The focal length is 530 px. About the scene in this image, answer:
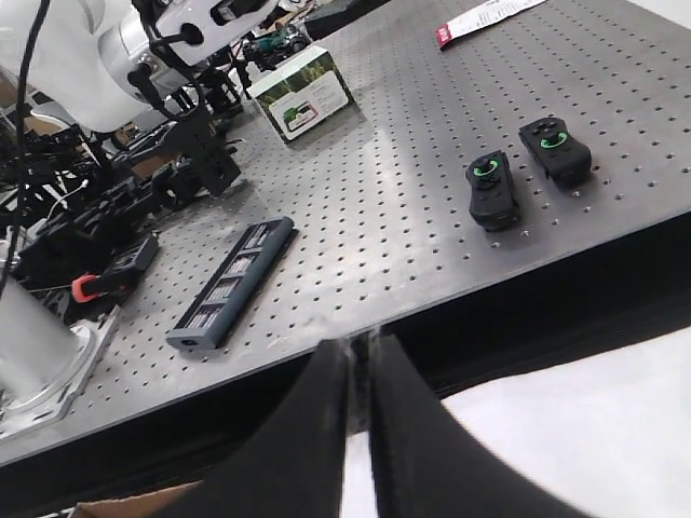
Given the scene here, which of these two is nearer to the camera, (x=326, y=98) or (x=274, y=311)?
(x=274, y=311)

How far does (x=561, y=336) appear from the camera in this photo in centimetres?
42.3

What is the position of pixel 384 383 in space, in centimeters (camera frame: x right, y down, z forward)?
(0.6, 2.6, 9.4)

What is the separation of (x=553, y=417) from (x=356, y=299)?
188mm

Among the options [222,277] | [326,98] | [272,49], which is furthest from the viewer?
[272,49]

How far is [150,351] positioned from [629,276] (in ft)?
1.568

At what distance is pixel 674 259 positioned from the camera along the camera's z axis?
396 mm

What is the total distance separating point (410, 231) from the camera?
1.713ft

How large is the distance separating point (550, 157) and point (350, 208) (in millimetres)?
236

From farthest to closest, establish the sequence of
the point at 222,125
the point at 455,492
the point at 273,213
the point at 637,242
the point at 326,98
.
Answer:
the point at 222,125
the point at 326,98
the point at 273,213
the point at 637,242
the point at 455,492

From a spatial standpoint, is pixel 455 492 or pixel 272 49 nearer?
pixel 455 492

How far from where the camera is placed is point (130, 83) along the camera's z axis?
0.485m

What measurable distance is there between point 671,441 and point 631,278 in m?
0.129

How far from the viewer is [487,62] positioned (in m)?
0.775

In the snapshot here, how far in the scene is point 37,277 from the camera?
769mm

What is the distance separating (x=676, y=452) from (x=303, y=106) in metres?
0.722

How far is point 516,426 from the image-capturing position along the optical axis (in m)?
0.370

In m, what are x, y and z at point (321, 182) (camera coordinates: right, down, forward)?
(-0.041, -0.073, 0.715)

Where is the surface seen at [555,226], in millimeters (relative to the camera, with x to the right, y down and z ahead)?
(166, -9, 430)

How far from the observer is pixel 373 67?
3.396 feet

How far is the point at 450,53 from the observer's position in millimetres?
882

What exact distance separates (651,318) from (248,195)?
576mm

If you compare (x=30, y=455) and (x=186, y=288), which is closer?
(x=30, y=455)
